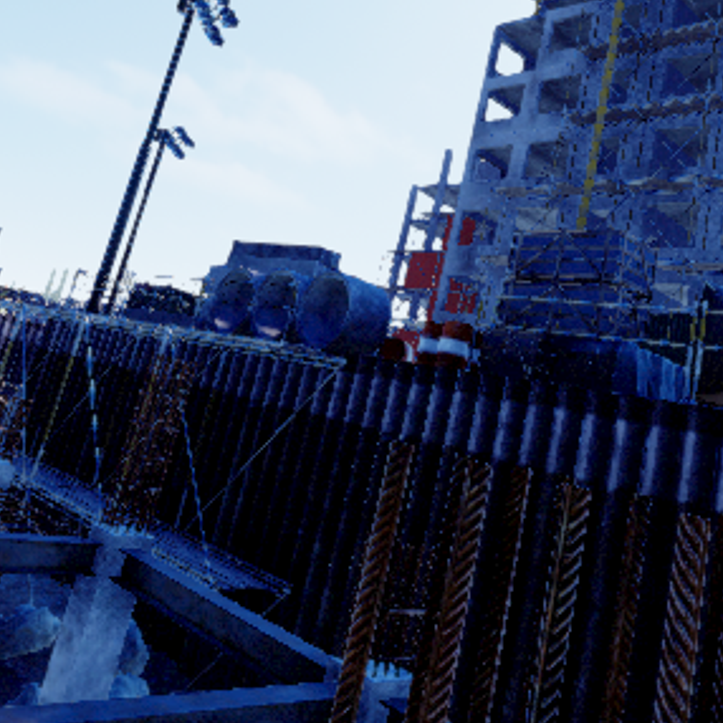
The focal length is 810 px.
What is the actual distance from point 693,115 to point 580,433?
3132cm

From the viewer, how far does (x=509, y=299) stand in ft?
46.3

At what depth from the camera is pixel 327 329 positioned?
60.0ft

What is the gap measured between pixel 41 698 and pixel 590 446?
7.81 meters

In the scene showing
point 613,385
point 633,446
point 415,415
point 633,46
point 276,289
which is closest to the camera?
point 633,446

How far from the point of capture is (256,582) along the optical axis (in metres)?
15.1

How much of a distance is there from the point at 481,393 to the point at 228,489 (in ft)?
21.4

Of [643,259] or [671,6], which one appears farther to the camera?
[671,6]

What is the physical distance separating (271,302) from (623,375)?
9.38m

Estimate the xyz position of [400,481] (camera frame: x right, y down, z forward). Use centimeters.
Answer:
(6, 16, 120)

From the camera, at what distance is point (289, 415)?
1669cm

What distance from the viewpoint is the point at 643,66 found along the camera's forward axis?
39.7 metres

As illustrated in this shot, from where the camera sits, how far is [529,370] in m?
13.5

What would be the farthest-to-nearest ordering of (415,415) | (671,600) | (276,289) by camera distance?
(276,289)
(415,415)
(671,600)

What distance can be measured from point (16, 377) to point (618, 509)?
49.5 m

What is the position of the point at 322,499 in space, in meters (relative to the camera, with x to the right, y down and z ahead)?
(-0.64, 2.33, 15.51)

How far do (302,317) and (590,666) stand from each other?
9.31m

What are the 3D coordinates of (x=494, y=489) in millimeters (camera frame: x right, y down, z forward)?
(2034, 1804, 12605)

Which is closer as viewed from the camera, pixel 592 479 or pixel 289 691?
pixel 289 691

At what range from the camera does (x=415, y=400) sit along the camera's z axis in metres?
14.1

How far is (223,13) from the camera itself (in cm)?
2682

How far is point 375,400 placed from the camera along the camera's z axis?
14.9 m

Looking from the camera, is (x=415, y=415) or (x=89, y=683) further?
(x=415, y=415)
